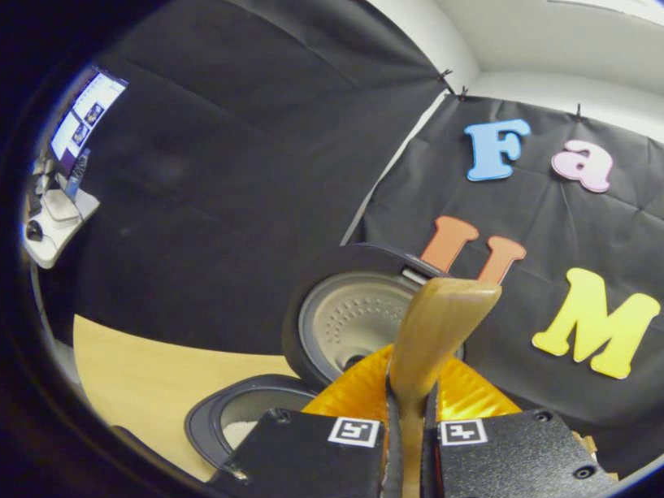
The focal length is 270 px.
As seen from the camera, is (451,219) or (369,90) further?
(369,90)

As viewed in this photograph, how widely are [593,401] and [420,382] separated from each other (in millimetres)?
763

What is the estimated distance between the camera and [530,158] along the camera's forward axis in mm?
702

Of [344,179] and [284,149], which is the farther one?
[344,179]

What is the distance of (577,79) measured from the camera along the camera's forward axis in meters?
0.780

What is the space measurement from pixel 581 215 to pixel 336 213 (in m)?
0.925

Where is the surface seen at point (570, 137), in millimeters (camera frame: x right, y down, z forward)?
(895, -524, 603)

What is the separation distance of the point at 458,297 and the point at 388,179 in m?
0.996

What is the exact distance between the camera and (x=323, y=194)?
1.024 m

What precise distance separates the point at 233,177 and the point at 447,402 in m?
0.954

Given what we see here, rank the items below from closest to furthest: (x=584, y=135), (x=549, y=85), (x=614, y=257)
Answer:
(x=614, y=257) < (x=584, y=135) < (x=549, y=85)

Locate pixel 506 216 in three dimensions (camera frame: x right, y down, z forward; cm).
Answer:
(55.4, -12.2, 69.0)

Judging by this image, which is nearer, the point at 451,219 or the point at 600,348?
the point at 600,348

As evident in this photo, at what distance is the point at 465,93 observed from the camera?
98.1cm

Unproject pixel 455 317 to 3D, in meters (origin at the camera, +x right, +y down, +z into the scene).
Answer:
(0.042, 0.028, 0.080)

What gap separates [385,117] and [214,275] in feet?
3.436

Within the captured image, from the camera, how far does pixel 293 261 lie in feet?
3.444

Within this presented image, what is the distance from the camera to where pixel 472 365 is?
572 millimetres

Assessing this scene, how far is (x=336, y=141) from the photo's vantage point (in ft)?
3.232

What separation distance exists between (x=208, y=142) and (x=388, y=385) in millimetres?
954

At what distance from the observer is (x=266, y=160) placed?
2.936 ft

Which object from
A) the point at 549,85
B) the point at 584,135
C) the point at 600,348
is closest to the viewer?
the point at 600,348

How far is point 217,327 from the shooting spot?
981 millimetres
